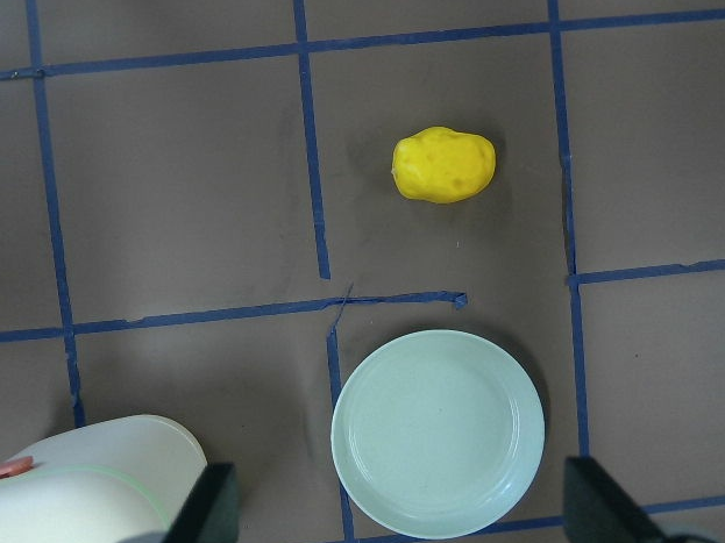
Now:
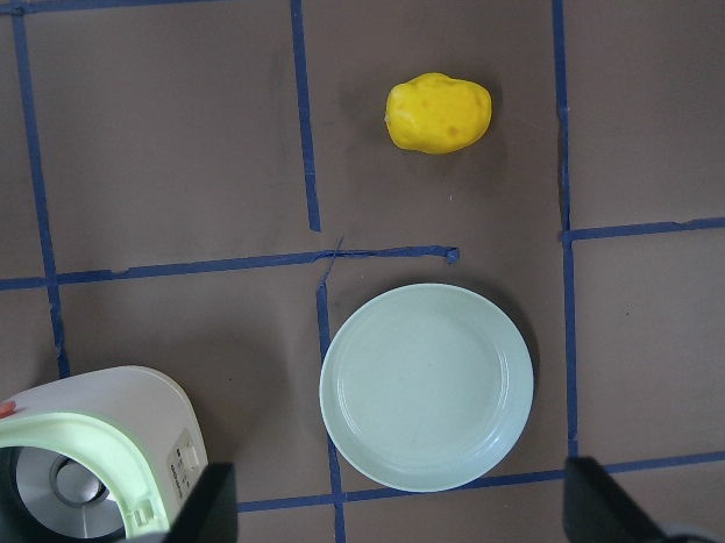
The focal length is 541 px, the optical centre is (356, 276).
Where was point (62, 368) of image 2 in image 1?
[77, 417]
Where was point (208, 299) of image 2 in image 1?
[221, 347]
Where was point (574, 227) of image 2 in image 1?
[580, 271]
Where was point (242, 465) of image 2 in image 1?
[254, 512]
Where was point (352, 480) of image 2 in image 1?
[364, 527]
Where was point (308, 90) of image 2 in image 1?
[317, 143]
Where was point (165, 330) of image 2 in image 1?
[179, 378]
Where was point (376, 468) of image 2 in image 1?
[388, 514]
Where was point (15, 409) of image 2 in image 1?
[33, 464]
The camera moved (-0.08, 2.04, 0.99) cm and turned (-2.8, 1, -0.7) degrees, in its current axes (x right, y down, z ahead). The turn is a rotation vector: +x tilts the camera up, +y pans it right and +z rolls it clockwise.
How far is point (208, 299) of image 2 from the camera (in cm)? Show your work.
In image 1: (221, 347)
Lens distortion: small
Without the rotation = (221, 347) rotated by (2.8, -1, 0.7) degrees = (211, 319)
Shift in y = 319 − 299 = 20 px
Pixels from centre = 319 − 276 = 43 px
Depth = (focal length × move down − pixels from centre × move ahead) / shift = (541 × 2.04 − 43 × 0.99) / 20 = (1103.64 − 42.57) / 20 = 1061.07 / 20 = 53.1 cm
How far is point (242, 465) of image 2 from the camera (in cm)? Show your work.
In image 1: (254, 512)
Lens distortion: small
Without the rotation = (254, 512) rotated by (2.8, -1, 0.7) degrees = (244, 481)
Shift in y = 481 − 465 = 16 px
Pixels from centre = 481 − 276 = 205 px
Depth = (focal length × move down − pixels from centre × move ahead) / shift = (541 × 2.04 − 205 × 0.99) / 16 = (1103.64 − 202.95) / 16 = 900.69 / 16 = 56.3 cm
